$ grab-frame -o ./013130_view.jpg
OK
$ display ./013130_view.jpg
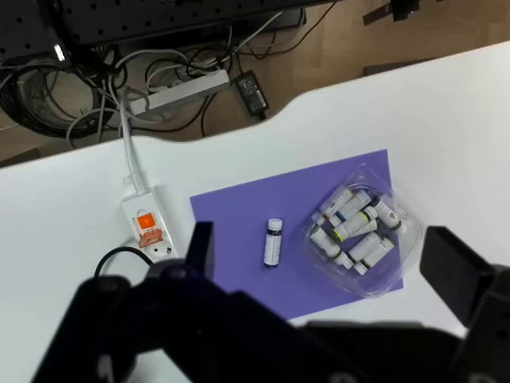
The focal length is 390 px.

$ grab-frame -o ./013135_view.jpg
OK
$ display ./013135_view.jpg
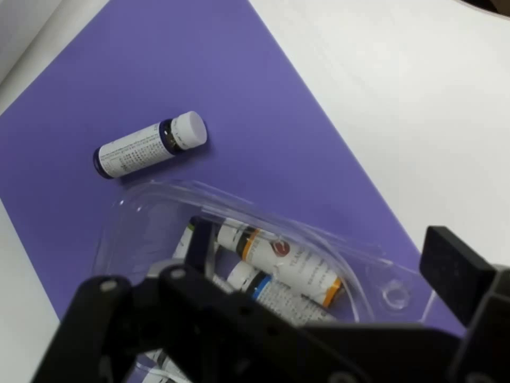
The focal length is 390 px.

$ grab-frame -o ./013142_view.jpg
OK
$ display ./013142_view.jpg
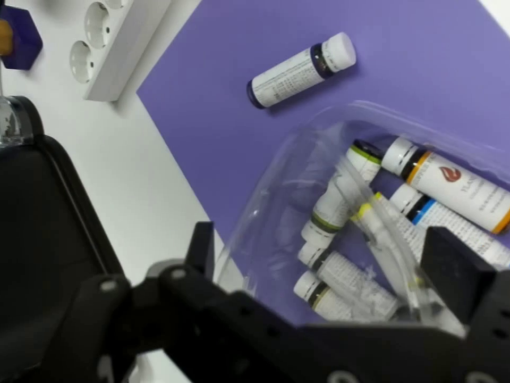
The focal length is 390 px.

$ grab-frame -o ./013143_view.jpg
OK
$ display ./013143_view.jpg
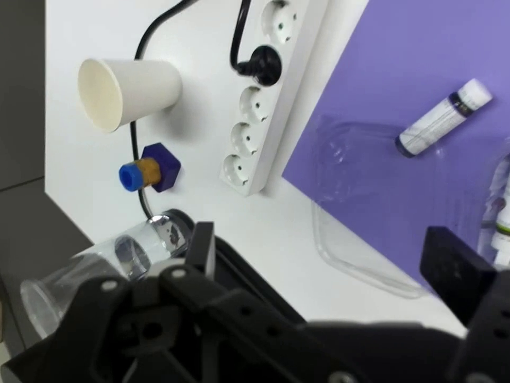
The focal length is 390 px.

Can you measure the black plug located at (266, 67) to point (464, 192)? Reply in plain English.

The distance separating the black plug located at (266, 67) and point (464, 192) is roughly 8.7 inches.

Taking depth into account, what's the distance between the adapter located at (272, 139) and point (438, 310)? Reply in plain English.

Measured point to point, the adapter located at (272, 139) and point (438, 310) are 10.1 inches apart.

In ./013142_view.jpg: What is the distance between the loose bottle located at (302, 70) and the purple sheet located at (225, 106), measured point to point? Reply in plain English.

The estimated distance from the purple sheet located at (225, 106) to the loose bottle located at (302, 70) is 3.6 inches.

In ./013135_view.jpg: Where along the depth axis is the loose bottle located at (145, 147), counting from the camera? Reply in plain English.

From where the picture was taken, the loose bottle located at (145, 147) is about 10.0 inches away.

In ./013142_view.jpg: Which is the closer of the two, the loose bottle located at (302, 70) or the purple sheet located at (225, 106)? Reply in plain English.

For the loose bottle located at (302, 70) versus the purple sheet located at (225, 106), closer to the camera is the loose bottle.

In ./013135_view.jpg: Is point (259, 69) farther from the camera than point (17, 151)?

No.

